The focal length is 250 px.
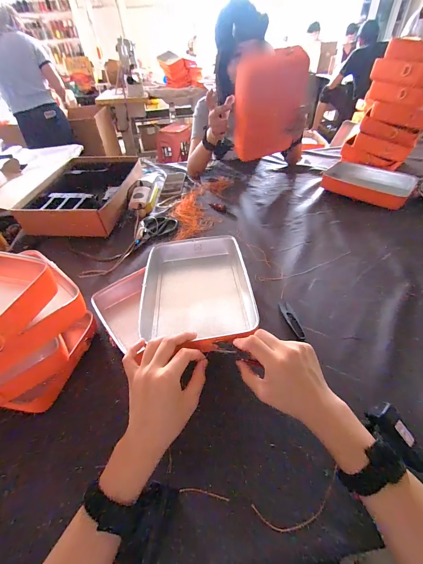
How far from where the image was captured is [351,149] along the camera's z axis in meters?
0.918

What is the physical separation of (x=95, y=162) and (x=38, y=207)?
0.302m

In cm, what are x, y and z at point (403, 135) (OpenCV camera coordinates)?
(60.7, -46.4, 80.1)

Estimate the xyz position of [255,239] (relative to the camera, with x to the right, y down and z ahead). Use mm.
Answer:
(120, -116, 686)

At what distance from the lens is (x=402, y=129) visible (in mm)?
794

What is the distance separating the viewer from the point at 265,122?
2.432 ft

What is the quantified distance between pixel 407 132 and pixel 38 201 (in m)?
1.142

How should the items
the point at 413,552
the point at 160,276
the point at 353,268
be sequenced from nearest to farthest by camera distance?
the point at 413,552 < the point at 160,276 < the point at 353,268

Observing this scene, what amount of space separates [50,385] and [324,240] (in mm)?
676

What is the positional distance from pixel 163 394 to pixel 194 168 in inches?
34.50

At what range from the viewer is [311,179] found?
0.924 m

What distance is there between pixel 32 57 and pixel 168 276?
2116 mm

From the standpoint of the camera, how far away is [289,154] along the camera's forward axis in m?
1.017

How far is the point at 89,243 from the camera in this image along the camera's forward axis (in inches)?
28.00

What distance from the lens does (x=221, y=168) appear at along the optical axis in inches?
41.20

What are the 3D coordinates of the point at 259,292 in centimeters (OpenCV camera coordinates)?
(10.4, 2.3, 54.7)

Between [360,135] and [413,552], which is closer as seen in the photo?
[413,552]

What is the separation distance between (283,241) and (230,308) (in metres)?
0.308

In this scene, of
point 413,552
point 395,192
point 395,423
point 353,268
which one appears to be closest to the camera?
point 413,552

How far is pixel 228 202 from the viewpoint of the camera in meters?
0.833

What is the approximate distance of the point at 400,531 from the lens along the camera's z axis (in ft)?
0.849

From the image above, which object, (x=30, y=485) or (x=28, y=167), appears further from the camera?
(x=28, y=167)
